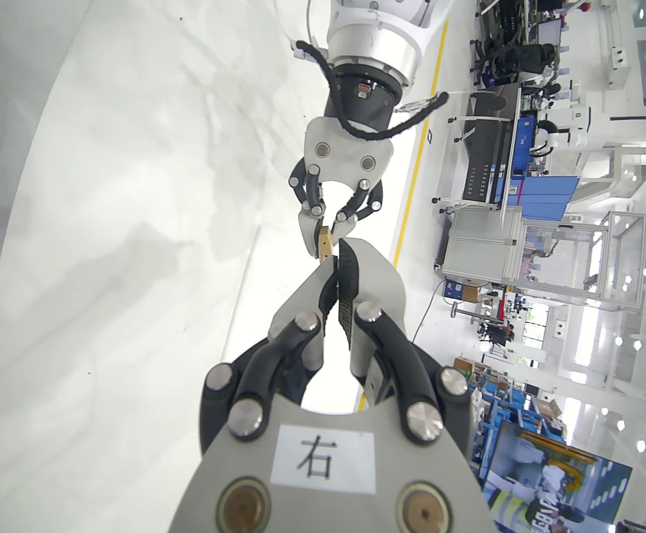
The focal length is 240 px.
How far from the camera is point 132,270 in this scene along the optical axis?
9.06 inches

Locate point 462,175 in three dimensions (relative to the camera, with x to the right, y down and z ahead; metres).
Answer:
(2.058, -1.208, 3.583)

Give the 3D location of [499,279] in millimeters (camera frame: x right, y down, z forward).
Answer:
(2047, 289, 2769)

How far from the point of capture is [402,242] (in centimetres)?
236.0

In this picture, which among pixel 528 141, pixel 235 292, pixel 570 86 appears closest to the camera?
pixel 235 292

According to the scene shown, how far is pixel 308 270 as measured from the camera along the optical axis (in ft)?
1.32

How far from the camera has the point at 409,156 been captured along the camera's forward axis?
2.012ft

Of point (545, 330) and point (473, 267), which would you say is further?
point (545, 330)

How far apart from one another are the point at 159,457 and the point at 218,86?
44.9cm

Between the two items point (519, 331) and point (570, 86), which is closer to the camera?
point (570, 86)

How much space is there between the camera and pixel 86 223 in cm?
19.9

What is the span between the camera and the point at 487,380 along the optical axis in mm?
5128

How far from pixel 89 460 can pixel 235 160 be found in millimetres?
370

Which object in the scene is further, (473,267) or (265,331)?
(473,267)

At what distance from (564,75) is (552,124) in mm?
1172

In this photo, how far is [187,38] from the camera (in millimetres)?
230

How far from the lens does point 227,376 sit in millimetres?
71

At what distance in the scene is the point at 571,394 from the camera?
4.21 meters

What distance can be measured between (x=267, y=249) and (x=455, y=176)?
375.7 cm

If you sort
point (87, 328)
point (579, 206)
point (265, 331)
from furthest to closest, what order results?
point (579, 206) → point (265, 331) → point (87, 328)

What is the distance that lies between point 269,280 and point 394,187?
1.288ft

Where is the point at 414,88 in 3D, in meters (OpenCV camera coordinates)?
(0.795, -1.523, 2.112)

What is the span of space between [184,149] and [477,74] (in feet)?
16.85
